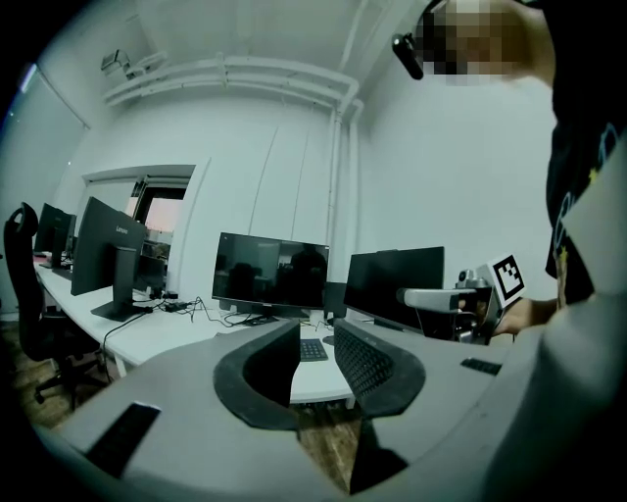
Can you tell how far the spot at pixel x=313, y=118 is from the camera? Approximately 1.278 metres.
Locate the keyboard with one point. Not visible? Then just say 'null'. x=312, y=350
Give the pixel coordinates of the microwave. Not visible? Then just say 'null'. null
